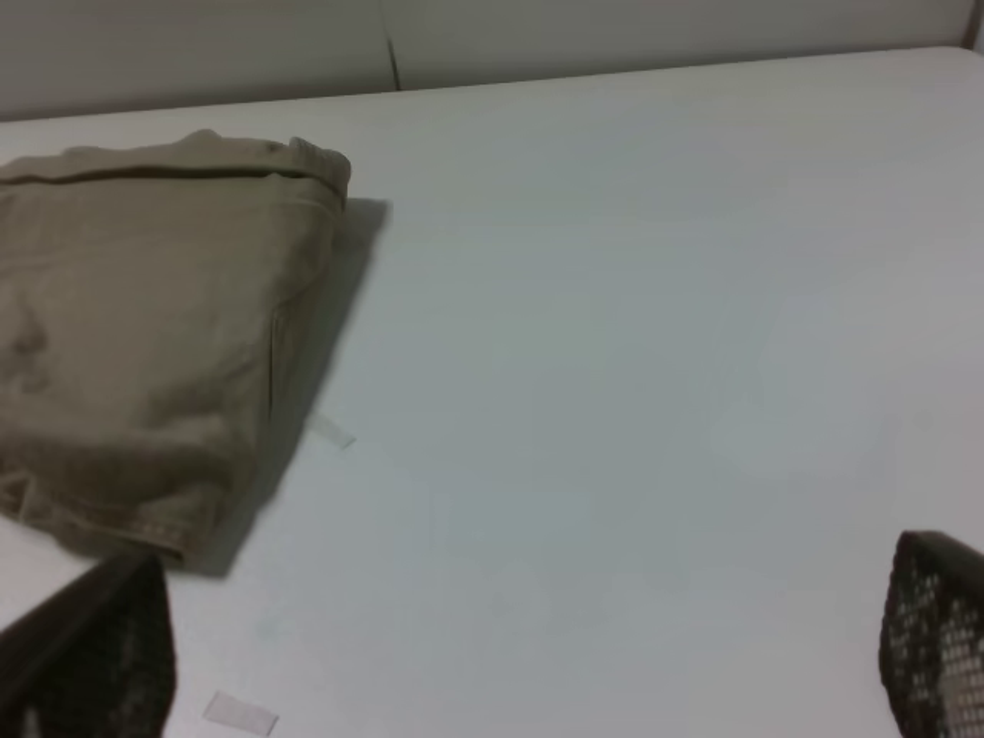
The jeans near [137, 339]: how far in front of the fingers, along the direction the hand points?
338 mm.
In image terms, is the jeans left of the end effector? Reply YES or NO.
YES.
